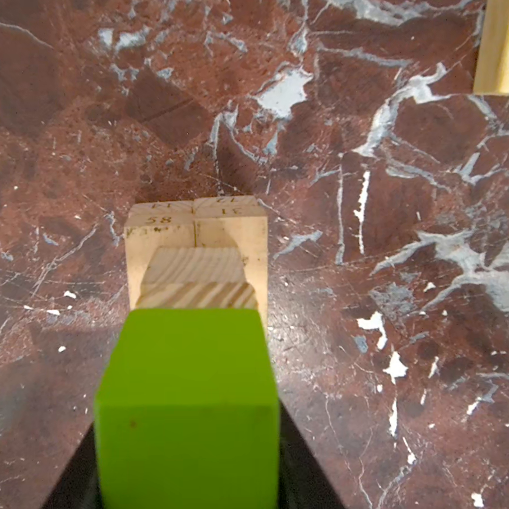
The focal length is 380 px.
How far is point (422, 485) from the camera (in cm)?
18.3
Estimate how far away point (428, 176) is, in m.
0.152
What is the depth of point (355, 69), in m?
0.145
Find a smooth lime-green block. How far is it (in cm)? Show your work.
Pixel: (187, 401)
Edges: (95, 424), (278, 424)
Span in the image = 278 - 95 = 183 px
Physical span ≈ 3.0 cm
Depth = focal length · physical span / span in the image = 380 · 3.0 / 183 = 6.2 cm
